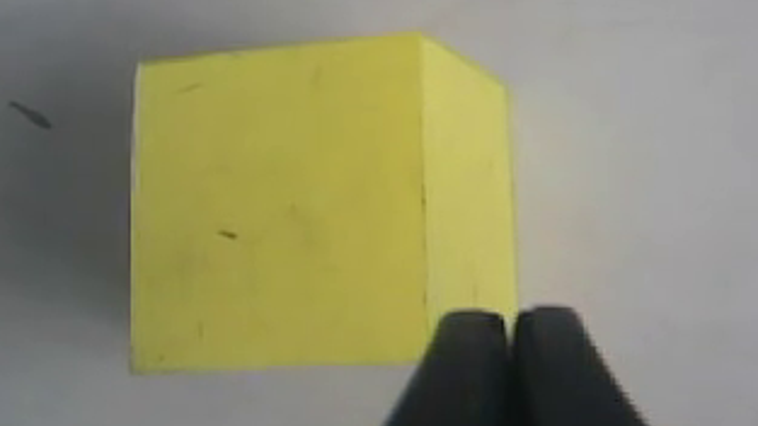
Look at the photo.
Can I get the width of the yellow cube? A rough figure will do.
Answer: Side to side, the width of the yellow cube is about 8 centimeters.
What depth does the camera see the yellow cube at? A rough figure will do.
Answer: The range from the camera to the yellow cube is 22 centimeters.
